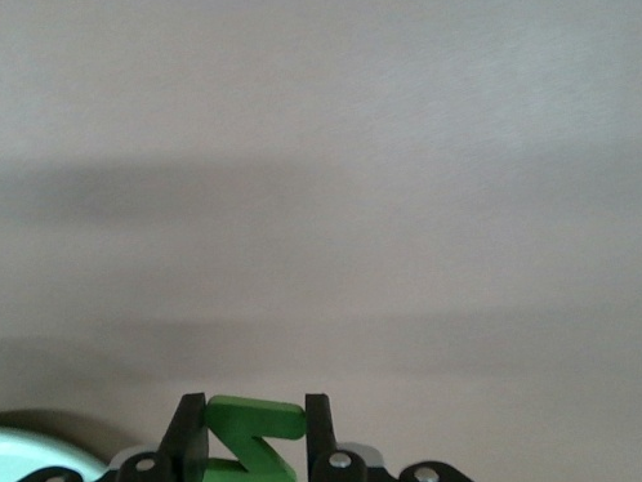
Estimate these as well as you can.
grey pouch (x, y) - not found
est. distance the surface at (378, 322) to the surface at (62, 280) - 16 centimeters
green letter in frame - yes
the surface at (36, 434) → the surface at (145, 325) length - 8 centimeters
